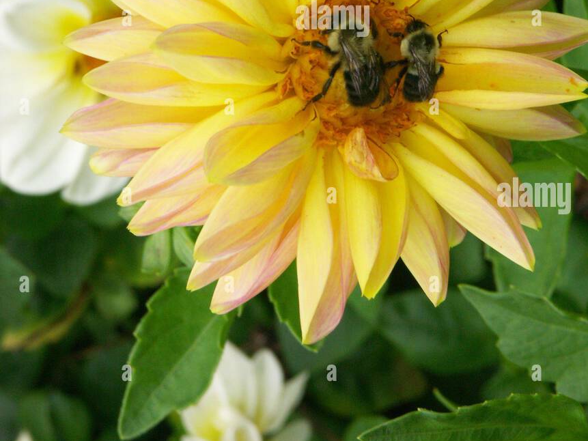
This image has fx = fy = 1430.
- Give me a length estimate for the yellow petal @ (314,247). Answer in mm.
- 35 mm
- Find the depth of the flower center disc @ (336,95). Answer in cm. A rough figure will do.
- 28 cm
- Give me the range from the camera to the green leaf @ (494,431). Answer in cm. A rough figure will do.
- 30 cm
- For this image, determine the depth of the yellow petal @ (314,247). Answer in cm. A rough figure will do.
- 27 cm
